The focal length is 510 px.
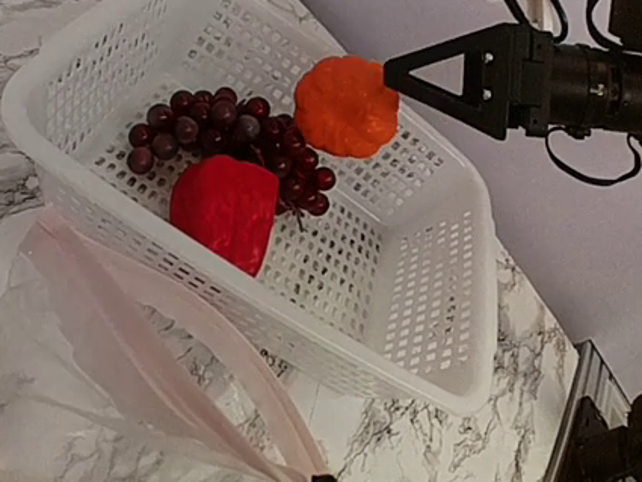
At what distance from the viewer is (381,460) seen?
0.370m

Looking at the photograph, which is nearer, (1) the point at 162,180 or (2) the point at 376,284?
(1) the point at 162,180

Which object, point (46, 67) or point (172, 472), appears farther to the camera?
point (172, 472)

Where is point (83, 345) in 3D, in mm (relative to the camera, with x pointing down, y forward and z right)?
(63, 280, -142)

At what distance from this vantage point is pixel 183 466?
0.925 ft

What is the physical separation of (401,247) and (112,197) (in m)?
0.299

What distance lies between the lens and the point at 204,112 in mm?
376

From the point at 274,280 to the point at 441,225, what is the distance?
162mm

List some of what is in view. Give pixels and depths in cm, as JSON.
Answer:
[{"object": "lattice basket", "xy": [416, 296], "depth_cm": 41.1}]

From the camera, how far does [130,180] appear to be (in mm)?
357

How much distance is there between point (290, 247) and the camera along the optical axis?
1.385 ft

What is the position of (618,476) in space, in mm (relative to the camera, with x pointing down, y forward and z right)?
(267, 469, 338)

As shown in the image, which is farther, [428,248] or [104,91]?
[428,248]

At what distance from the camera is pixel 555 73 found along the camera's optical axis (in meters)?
0.281

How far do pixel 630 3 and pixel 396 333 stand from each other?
29.4 cm

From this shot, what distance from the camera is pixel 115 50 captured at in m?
0.319

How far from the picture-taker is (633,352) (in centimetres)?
65.1

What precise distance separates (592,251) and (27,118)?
671mm
